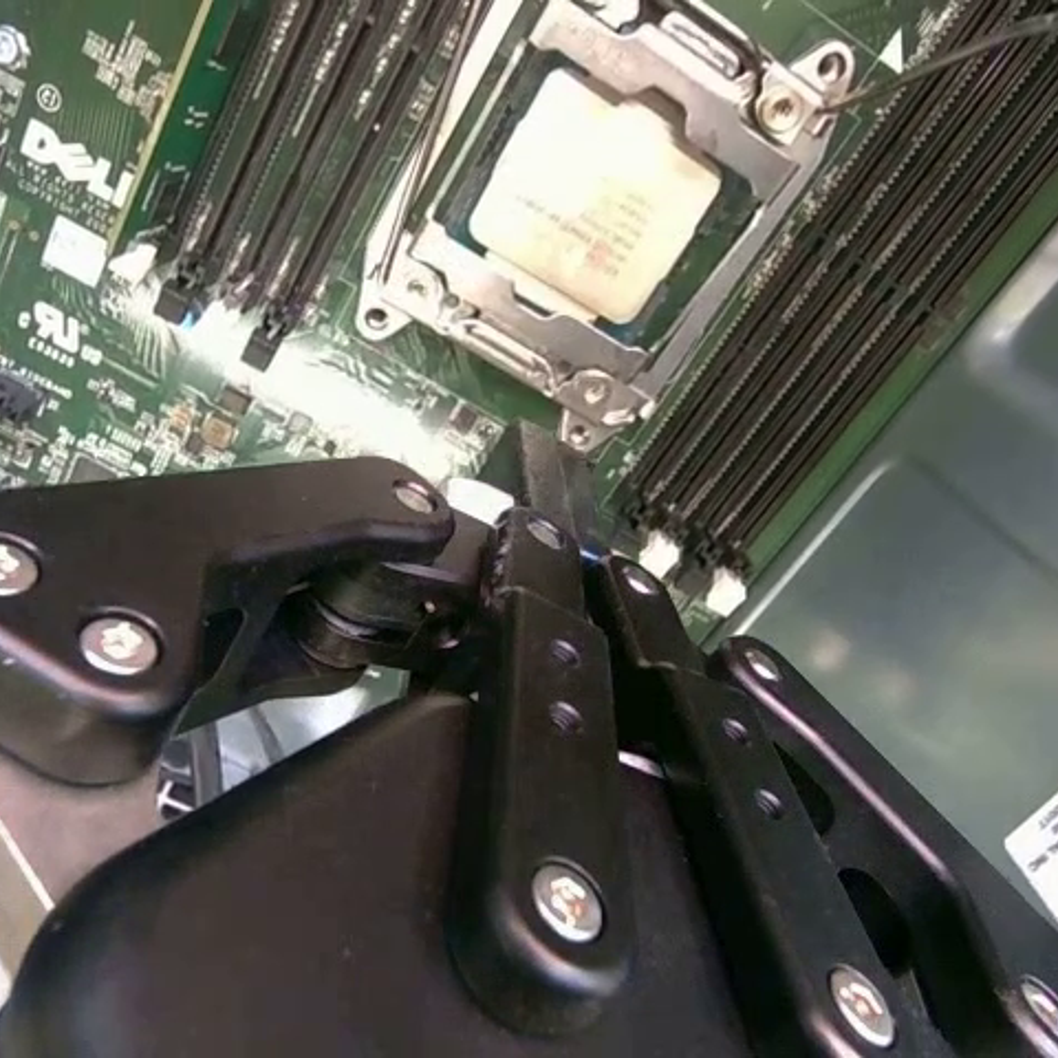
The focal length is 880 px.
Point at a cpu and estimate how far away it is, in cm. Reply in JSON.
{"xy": [591, 192], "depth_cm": 18.5}
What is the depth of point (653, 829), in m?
0.085
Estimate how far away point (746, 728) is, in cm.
9.7
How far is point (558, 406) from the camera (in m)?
0.214
